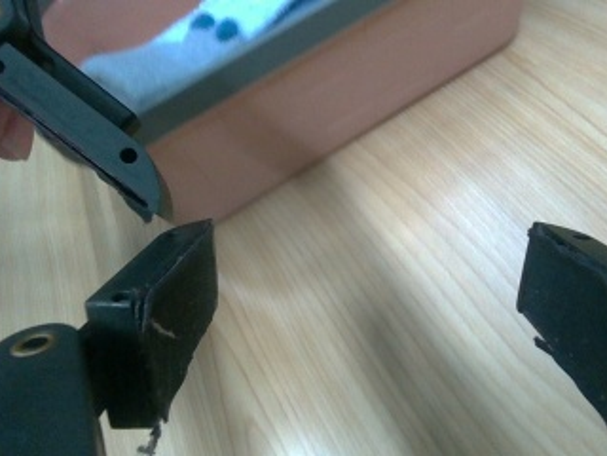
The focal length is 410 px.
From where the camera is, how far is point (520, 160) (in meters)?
0.200

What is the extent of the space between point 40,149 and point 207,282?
313 mm

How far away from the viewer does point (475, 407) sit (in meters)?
0.153

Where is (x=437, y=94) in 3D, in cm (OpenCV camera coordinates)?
(7.9, -7.9, 23.8)

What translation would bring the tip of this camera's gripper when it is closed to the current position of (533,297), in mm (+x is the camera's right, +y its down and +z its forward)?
(35, 9, -25)

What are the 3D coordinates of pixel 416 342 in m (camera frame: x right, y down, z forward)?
(0.048, 0.049, 0.172)

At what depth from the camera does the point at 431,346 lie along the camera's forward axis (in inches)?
6.68

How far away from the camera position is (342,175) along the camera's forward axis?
22.9cm

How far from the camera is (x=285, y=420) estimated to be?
0.570ft

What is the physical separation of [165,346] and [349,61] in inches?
6.42

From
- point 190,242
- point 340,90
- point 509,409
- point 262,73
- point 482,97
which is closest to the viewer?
point 190,242

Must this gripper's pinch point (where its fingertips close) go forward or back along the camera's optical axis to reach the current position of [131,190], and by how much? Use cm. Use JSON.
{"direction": "back", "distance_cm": 3.1}

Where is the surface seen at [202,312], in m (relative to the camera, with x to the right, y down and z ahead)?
(-0.021, 0.017, 0.086)

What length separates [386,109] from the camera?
23.1 centimetres

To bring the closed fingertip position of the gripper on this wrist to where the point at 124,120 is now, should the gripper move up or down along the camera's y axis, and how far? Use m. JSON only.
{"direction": "up", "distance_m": 0.030}

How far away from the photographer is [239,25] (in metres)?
0.206

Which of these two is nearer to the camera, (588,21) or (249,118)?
(249,118)

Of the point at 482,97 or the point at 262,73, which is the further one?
the point at 482,97

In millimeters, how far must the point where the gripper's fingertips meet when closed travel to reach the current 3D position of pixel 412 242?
92

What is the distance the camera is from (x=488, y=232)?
0.186m

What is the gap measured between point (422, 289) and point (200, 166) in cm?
11.8

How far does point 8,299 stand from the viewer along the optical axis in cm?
26.0

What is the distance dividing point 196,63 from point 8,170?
226 millimetres

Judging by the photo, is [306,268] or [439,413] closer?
[439,413]

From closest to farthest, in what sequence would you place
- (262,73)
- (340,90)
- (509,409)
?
(509,409) → (262,73) → (340,90)

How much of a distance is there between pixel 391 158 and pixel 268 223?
0.077m

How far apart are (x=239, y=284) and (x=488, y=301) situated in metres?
0.119
